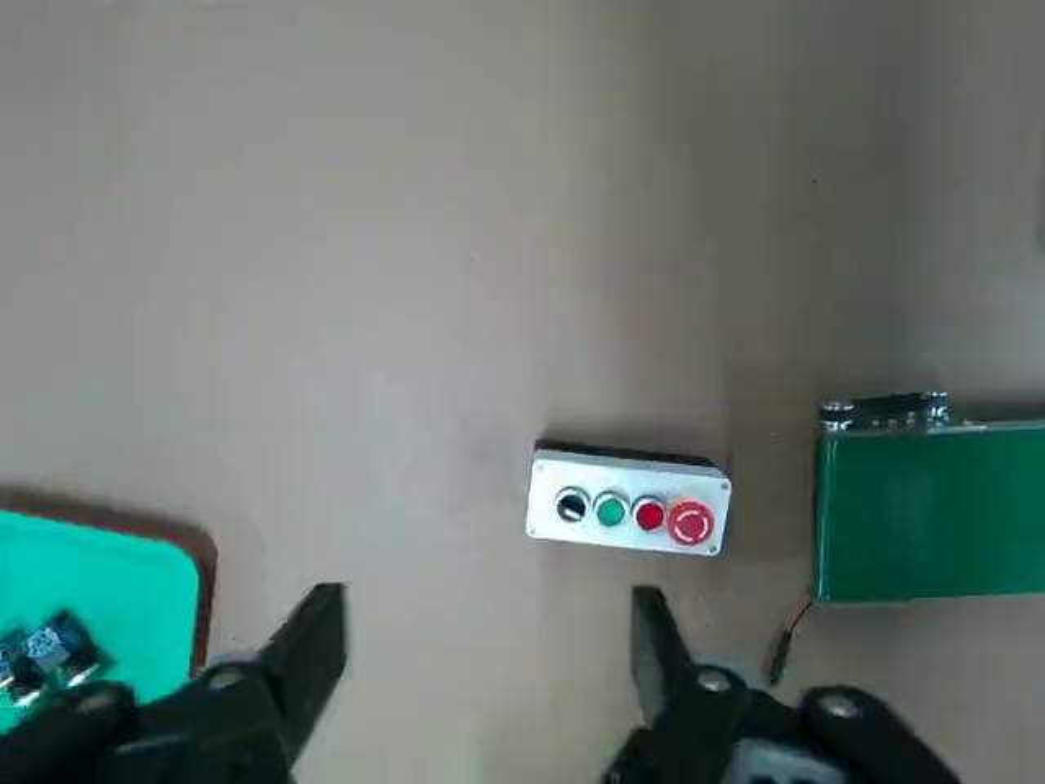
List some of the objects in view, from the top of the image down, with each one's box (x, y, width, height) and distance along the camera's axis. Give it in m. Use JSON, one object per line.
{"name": "green battery pack", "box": [812, 394, 233, 209], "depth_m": 0.545}
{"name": "white button control box", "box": [526, 441, 206, 116], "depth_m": 0.537}
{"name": "green battery pack", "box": [0, 488, 216, 244], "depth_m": 0.625}
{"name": "green tray", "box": [0, 511, 201, 190], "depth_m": 0.629}
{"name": "small black electronic component", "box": [23, 611, 80, 77], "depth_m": 0.617}

